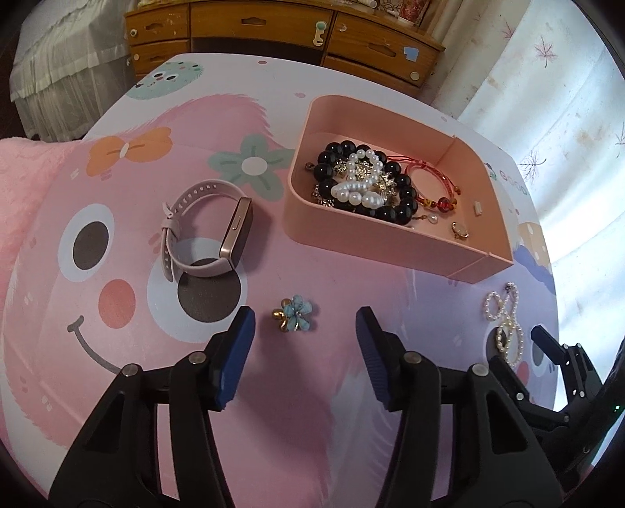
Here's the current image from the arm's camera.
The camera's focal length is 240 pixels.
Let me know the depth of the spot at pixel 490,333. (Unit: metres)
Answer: The distance from the camera to the spot at pixel 490,333 is 0.160 metres.
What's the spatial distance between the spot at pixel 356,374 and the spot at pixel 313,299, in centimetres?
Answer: The direct distance between the spot at pixel 356,374 and the spot at pixel 313,299 works out to 5.7 centimetres.
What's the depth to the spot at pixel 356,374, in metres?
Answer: From the viewpoint of this photo, the spot at pixel 356,374 is 0.133 metres away.
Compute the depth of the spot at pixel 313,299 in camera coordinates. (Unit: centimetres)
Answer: The range from the camera to the spot at pixel 313,299 is 15.0 centimetres.
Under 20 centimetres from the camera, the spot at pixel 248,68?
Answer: no
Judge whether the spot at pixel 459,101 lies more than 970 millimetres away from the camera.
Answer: no
